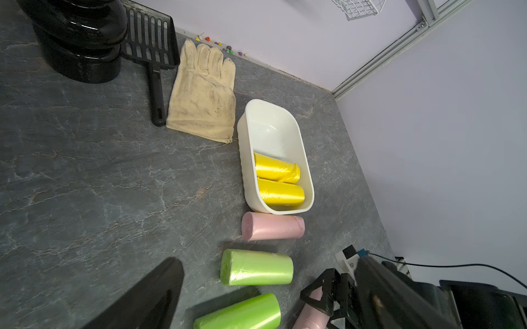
how far is the stained beige cloth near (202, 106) off the gripper centerline, left or right?
1) 14 cm to the left
2) 14 cm to the right

1) 14 cm to the left

In the end effector frame, what up/down move lines me up with the stained beige cloth? No need to be exact.

1 cm up

With respect to the gripper, is the plain white plastic storage box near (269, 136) located on the left or on the right?
1) right
2) left

1) right

How far does the green roll near (249, 267) sit from the gripper fingertips?
1) 40 cm
2) 23 cm
3) 69 cm

2) 23 cm

what's the forward distance to the plain white plastic storage box from the fingertips along the gripper's pointing direction
1) 7 cm
2) 13 cm
3) 23 cm
4) 41 cm

4) 41 cm

